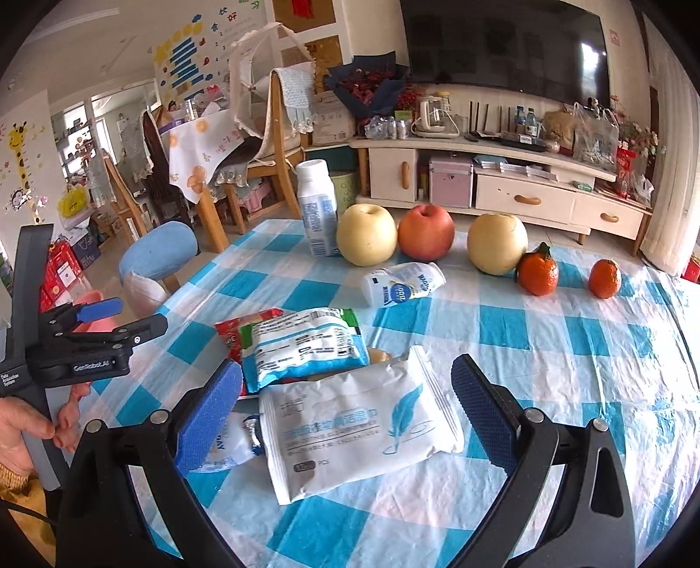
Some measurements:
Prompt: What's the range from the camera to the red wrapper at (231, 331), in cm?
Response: 24.9

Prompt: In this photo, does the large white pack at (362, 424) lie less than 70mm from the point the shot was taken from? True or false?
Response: false

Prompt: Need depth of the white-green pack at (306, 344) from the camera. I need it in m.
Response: 0.203

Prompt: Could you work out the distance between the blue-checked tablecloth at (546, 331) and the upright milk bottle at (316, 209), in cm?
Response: 30.9

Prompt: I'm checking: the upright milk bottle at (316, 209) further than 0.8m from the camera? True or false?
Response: false

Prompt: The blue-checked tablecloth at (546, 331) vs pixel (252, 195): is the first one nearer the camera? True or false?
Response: true

